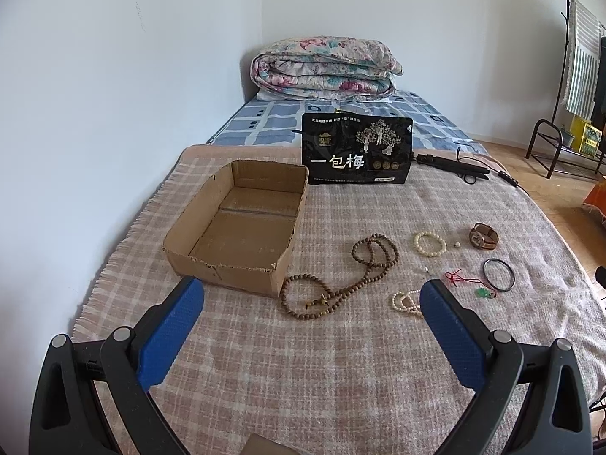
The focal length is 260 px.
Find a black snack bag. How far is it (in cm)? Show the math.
Pixel: (357, 149)
Edges: (353, 113), (353, 183)
Span in the image = 183 - 113 = 70 px
Physical span ~ 14.8 cm
Depth = focal length * physical span / span in the image = 260 * 14.8 / 70 = 55.0 cm
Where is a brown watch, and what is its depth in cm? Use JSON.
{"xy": [483, 235], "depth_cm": 41.6}
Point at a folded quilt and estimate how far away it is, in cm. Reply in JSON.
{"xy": [325, 65], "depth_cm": 111.8}
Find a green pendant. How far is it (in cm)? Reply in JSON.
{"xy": [485, 293], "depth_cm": 31.4}
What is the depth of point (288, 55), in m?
1.059
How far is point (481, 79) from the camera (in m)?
1.462
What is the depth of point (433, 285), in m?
0.095
